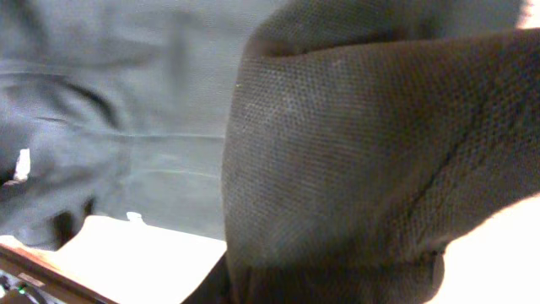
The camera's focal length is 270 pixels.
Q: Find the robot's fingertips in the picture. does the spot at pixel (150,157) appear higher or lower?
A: higher
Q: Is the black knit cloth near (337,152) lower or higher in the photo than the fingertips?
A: higher
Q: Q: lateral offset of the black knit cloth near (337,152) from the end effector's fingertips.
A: right: 0.7 inches
